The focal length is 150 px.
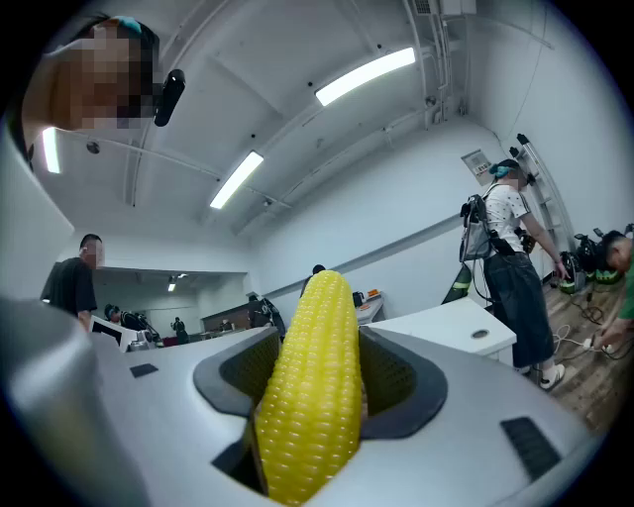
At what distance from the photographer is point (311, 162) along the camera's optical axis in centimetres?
245.3

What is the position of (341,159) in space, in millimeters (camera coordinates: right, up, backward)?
(426, 1665, -2412)

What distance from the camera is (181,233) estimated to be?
245.5 cm

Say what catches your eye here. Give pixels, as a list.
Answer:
- corn cob [311, 387]

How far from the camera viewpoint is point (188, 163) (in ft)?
5.186

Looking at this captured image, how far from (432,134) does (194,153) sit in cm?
387.8

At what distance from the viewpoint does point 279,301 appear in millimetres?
3279

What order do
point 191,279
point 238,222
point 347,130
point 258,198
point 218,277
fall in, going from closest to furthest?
point 347,130 → point 258,198 → point 238,222 → point 218,277 → point 191,279

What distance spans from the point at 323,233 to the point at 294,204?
1.017 meters

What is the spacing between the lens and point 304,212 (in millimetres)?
3005

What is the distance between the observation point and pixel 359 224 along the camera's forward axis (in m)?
2.400

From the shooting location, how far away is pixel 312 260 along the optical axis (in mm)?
2810

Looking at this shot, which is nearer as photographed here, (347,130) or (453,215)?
(453,215)

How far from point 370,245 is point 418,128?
92.26 inches

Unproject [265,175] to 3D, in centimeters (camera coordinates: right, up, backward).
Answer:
(-96.8, 144.8, -254.8)

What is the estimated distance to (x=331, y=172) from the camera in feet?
8.721

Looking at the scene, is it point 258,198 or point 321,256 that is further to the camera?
point 258,198

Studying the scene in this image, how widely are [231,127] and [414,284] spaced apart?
3.465m
